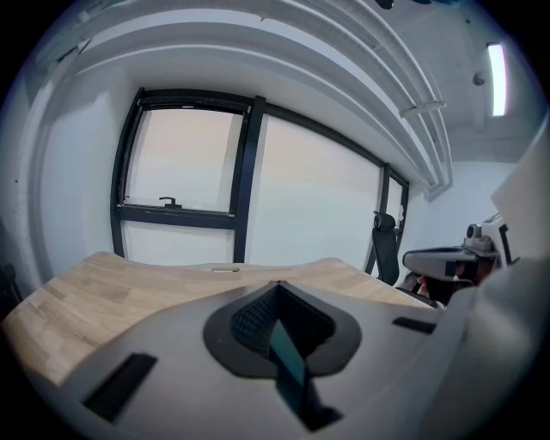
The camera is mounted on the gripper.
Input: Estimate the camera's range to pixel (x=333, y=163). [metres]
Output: 1.053 m.
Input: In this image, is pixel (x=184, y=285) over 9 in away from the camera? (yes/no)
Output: Yes.
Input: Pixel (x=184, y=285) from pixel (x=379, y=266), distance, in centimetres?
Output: 107.7 cm.
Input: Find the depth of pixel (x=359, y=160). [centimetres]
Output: 117.3 cm.
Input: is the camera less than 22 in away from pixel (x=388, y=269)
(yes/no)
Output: No.
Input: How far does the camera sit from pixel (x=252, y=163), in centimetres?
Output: 73.9 cm.
